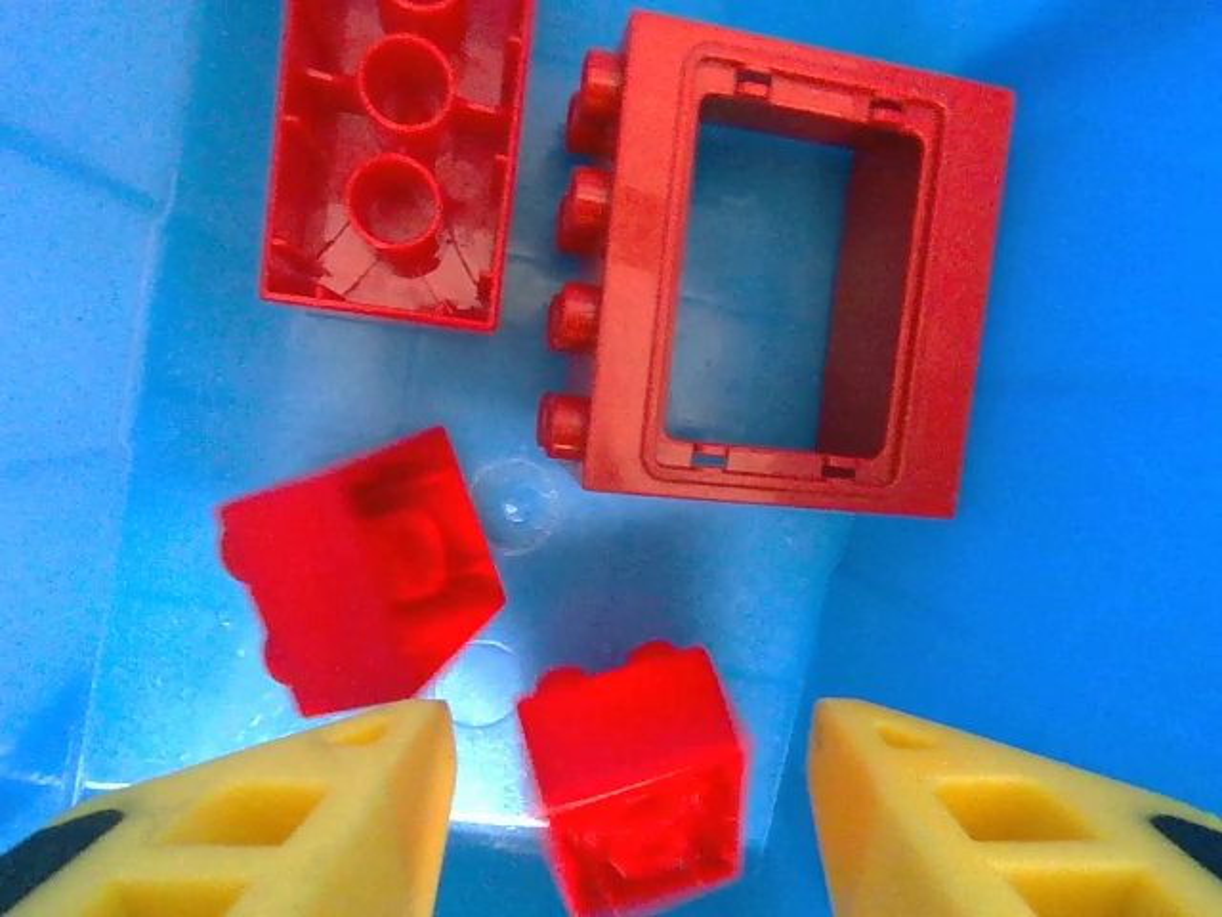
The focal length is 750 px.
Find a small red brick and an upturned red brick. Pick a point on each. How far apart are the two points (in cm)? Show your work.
Small red brick: at (640, 793), depth ≈ 10.8 cm
Upturned red brick: at (396, 163), depth ≈ 10.0 cm
Gap across the image ≈ 9.4 cm
Depth gap = 10.8 - 10.0 = 0.8 cm
Distance = √(gap across the image² + depth gap²) = √(9.4² + 0.8²) = 9.4 cm
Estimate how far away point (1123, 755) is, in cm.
8.2
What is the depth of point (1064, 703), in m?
0.090
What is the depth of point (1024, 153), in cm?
11.2
